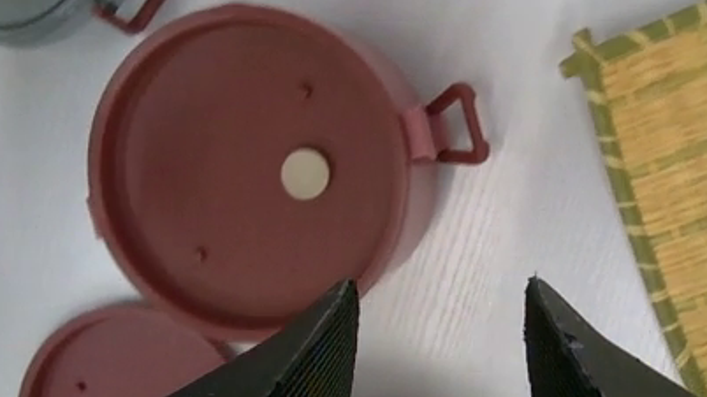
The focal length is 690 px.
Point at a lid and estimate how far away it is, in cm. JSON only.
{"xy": [248, 146], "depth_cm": 30.1}
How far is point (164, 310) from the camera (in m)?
0.306
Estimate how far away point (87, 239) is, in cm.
38.7
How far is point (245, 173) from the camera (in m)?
0.303
